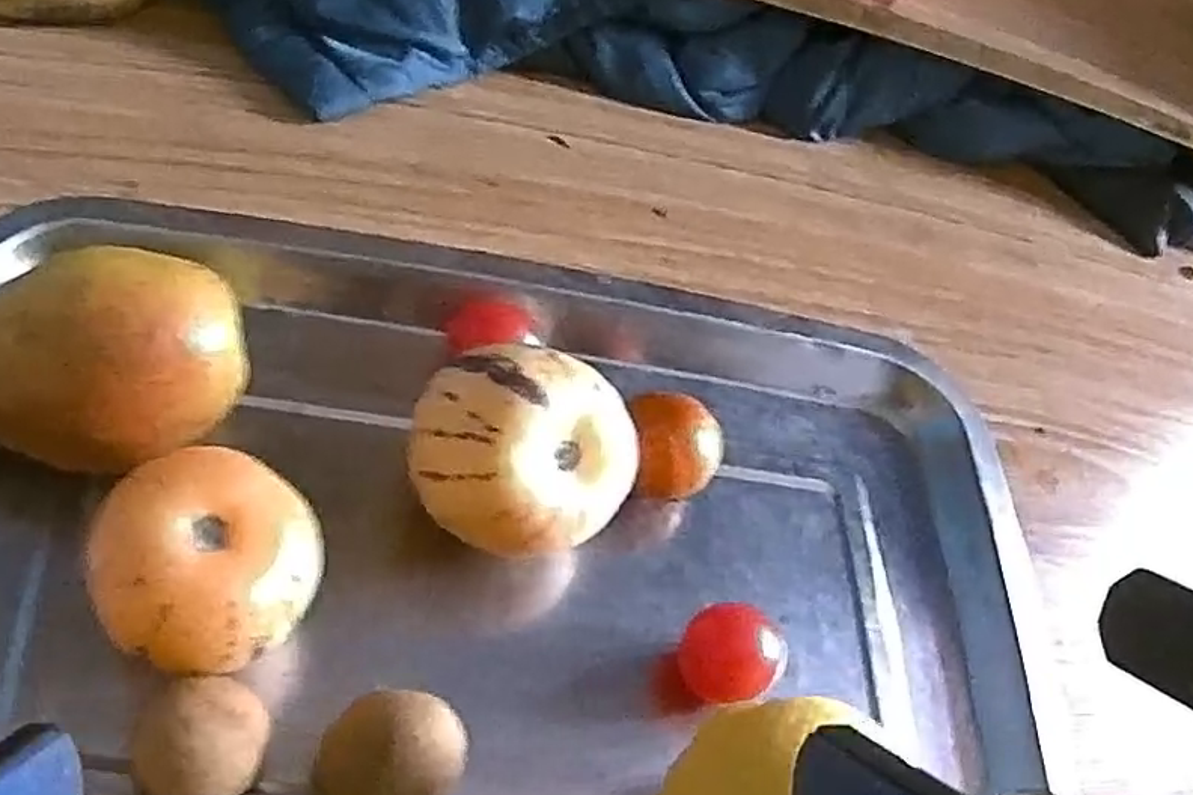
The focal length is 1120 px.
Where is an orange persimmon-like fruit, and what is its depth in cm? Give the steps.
Pixel: (205, 559)
Endpoints: (104, 499), (296, 626)
Size in pixels = sqrt((296 - 104)^2 + (626 - 499)^2) = 230 px
Actual size ≈ 4.7 cm
Depth = focal length * actual size / size in pixels = 1120 * 4.7 / 230 = 22.9 cm
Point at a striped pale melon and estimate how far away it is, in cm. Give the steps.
Pixel: (523, 449)
Endpoints: (407, 450), (639, 450)
Size in pixels = 639 - 407 = 232 px
Actual size ≈ 5.4 cm
Depth = focal length * actual size / size in pixels = 1120 * 5.4 / 232 = 26.1 cm
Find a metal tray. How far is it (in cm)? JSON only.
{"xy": [924, 625], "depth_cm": 28.6}
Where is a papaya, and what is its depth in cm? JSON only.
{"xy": [95, 356], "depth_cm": 22.6}
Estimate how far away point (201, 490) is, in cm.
22.0
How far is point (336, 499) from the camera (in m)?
0.271
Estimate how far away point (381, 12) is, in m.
0.353
